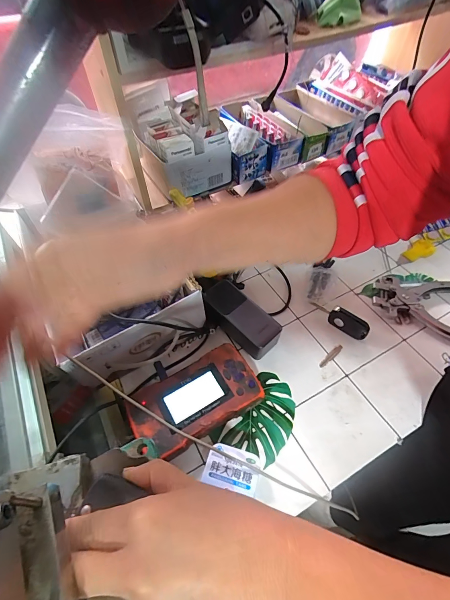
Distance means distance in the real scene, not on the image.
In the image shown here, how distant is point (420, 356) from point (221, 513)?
42.4 cm

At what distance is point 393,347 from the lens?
48.0 cm

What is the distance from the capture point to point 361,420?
418mm

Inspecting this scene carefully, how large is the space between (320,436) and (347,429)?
38 millimetres

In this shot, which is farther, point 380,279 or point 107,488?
point 380,279

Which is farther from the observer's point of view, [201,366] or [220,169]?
[220,169]

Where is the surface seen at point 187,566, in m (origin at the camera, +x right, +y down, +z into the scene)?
(-0.018, 0.127, 0.146)

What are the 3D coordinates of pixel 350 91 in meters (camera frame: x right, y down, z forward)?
(0.267, -0.443, 0.653)

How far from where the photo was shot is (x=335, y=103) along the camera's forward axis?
647 mm

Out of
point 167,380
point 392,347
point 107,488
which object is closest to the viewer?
point 107,488

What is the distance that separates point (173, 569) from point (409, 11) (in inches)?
29.98

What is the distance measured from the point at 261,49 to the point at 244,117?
0.737ft

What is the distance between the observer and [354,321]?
47.4cm

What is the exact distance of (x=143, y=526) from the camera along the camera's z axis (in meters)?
0.15

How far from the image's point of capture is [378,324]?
0.50m

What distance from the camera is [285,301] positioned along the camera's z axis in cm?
53.4

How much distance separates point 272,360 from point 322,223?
26.5 centimetres

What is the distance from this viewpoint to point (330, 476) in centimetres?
38.1

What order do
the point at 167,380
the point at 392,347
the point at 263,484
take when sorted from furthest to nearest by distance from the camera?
the point at 392,347, the point at 167,380, the point at 263,484

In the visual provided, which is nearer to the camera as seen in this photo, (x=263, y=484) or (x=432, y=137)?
(x=432, y=137)

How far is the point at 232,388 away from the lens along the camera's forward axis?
0.42 meters

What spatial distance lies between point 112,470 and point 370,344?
40.8 cm

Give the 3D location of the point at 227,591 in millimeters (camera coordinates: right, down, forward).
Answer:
(1, 137, 145)
